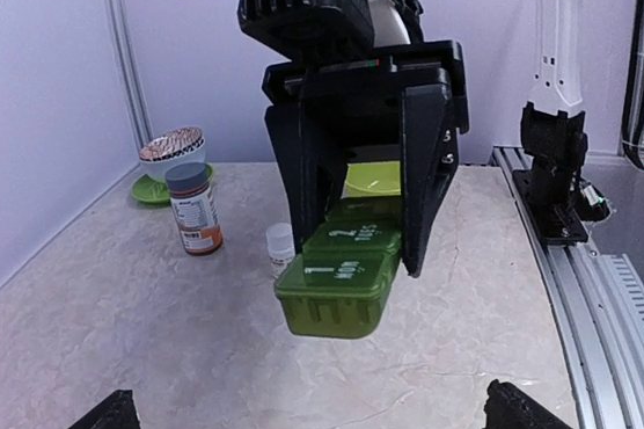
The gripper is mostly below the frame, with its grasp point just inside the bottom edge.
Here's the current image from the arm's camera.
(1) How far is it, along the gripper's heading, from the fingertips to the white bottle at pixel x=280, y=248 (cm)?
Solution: Roughly 31.6 cm ahead of the tips.
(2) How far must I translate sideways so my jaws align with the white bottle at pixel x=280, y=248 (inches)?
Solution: 1.1 in to the left, more or less.
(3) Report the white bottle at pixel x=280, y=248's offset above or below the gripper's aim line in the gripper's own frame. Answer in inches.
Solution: Shift 5.6 in down.
